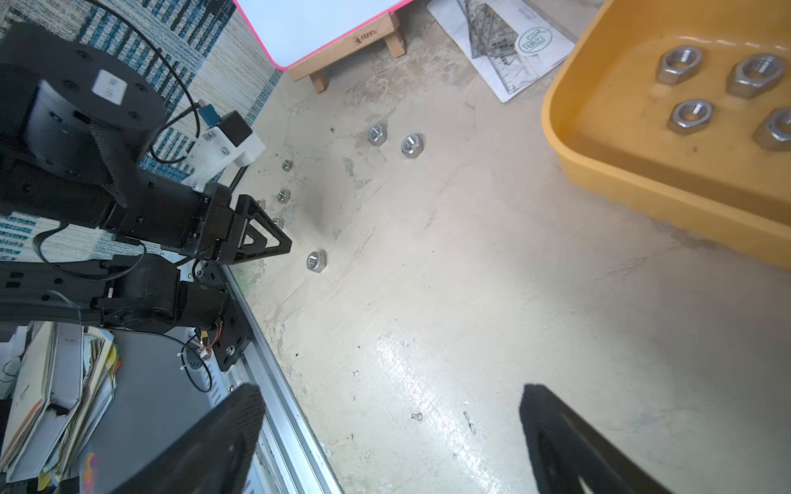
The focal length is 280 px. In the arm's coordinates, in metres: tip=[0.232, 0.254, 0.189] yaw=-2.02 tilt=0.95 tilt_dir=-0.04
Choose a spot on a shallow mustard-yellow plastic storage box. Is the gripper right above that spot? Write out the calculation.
Shallow mustard-yellow plastic storage box: pixel (704, 180)
Where the gripper would land: (491, 380)
Offset right in the image ≈ 0.169 m
Offset up in the image ≈ 0.129 m
Image right, in the arm's axes = (cos(yaw), sin(yaw)) = (cos(-2.02), sin(-2.02)) = (-0.434, -0.901)
Image up, in the arm's axes = (-sin(yaw), cos(yaw)) = (0.901, -0.434)
Move = offset right × image right + offset up × image up = 0.169 × (-0.434, -0.901) + 0.129 × (0.901, -0.434) = (0.043, -0.208) m
Goal = tip + move = (0.232, 0.254) + (0.043, -0.208) = (0.275, 0.046) m
Distance to move = √(0.043² + (-0.208)²) = 0.212 m
Lined up (within 0.02 m)? 0.212 ≥ 0.02, so no
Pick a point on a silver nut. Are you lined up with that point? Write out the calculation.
Silver nut: pixel (690, 117)
Where the gripper would land: (491, 380)
Offset right in the image ≈ 0.173 m
Offset up in the image ≈ 0.178 m
Image right, in the arm's axes = (cos(yaw), sin(yaw)) = (cos(-2.02), sin(-2.02)) = (-0.434, -0.901)
Image up, in the arm's axes = (-sin(yaw), cos(yaw)) = (0.901, -0.434)
Move = offset right × image right + offset up × image up = 0.173 × (-0.434, -0.901) + 0.178 × (0.901, -0.434) = (0.085, -0.233) m
Goal = tip + move = (0.232, 0.254) + (0.085, -0.233) = (0.317, 0.021) m
Distance to move = √(0.085² + (-0.233)²) = 0.248 m
Lined up (within 0.02 m)? 0.248 ≥ 0.02, so no
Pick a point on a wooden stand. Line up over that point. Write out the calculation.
Wooden stand: pixel (383, 28)
Where the gripper would land: (491, 380)
Offset right in the image ≈ -0.078 m
Offset up in the image ≈ 0.397 m
Image right, in the arm's axes = (cos(yaw), sin(yaw)) = (cos(-2.02), sin(-2.02)) = (-0.434, -0.901)
Image up, in the arm's axes = (-sin(yaw), cos(yaw)) = (0.901, -0.434)
Move = offset right × image right + offset up × image up = -0.078 × (-0.434, -0.901) + 0.397 × (0.901, -0.434) = (0.392, -0.102) m
Goal = tip + move = (0.232, 0.254) + (0.392, -0.102) = (0.624, 0.152) m
Distance to move = √(0.392² + (-0.102)²) = 0.405 m
Lined up to begin with (within 0.02 m)? 0.405 ≥ 0.02, so no
